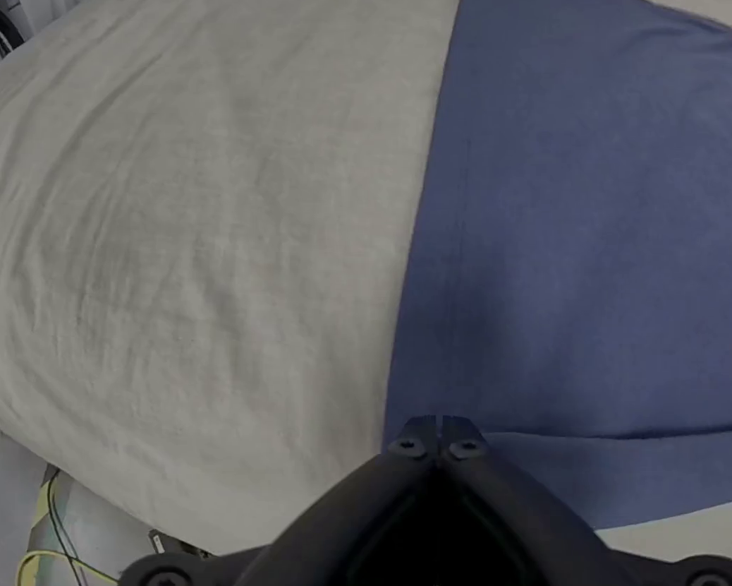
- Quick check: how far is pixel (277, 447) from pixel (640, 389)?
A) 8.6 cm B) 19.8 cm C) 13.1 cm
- C)
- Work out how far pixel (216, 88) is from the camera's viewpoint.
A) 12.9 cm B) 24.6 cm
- B)
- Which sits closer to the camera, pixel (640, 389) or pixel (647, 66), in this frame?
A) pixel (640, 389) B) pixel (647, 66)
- A)
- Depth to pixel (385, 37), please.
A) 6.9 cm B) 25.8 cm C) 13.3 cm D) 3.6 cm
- B)
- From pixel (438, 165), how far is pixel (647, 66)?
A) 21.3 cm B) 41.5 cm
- A)
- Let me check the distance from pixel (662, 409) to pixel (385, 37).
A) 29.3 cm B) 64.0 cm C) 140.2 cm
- A)
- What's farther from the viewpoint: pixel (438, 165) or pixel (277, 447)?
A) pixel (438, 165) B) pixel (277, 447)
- A)
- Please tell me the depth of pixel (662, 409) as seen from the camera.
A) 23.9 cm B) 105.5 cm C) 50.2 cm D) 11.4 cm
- D)
